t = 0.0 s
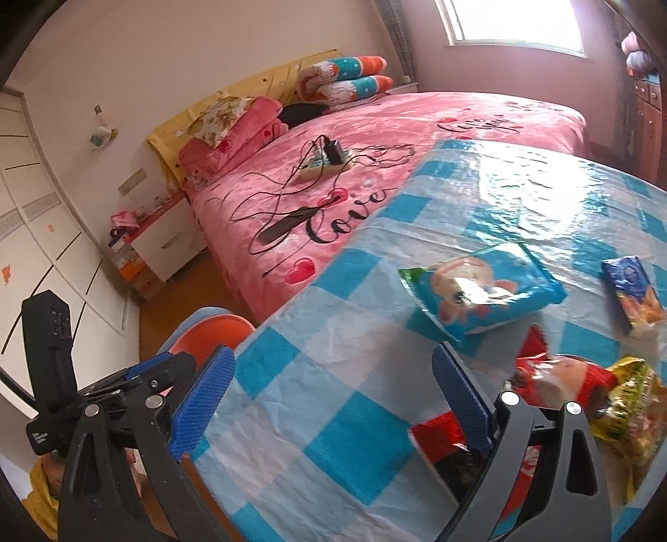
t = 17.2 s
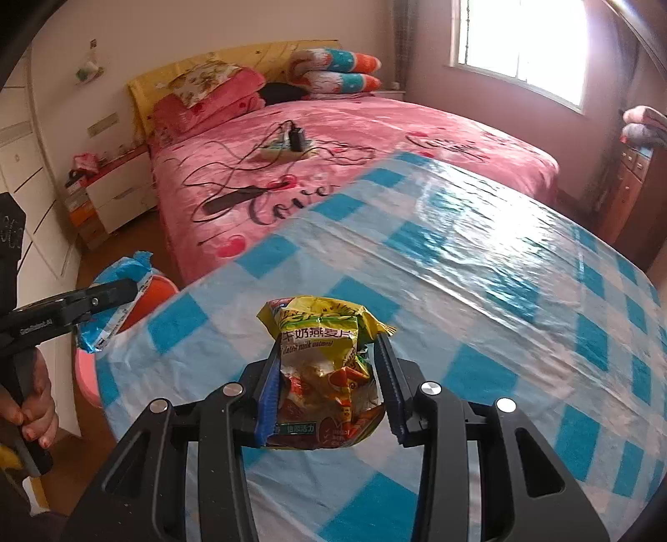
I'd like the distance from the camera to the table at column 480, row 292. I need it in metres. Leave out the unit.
0.206
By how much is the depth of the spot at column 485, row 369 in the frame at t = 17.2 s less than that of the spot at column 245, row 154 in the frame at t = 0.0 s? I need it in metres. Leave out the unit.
1.205
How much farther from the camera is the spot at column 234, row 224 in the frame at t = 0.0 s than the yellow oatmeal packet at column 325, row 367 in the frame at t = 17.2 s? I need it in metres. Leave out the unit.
0.583
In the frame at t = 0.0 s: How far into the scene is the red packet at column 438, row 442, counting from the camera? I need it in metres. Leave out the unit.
0.105
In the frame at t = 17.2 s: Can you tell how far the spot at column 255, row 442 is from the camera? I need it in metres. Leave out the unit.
0.061
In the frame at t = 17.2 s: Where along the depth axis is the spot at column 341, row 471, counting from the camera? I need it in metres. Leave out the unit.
0.118
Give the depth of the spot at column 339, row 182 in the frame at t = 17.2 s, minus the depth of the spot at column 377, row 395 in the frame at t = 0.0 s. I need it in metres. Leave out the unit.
0.410
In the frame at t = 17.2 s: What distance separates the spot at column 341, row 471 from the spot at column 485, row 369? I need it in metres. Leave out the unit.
0.122
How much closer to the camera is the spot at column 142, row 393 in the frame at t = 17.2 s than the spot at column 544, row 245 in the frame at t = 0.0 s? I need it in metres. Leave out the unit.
0.031
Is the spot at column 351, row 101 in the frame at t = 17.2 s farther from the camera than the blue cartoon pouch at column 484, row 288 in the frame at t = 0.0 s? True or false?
true
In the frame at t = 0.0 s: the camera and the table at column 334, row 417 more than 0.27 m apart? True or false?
false
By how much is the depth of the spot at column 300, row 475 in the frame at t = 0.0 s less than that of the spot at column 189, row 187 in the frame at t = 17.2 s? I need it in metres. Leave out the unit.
0.482
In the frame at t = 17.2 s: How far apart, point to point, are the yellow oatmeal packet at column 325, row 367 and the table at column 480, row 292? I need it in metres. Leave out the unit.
0.174
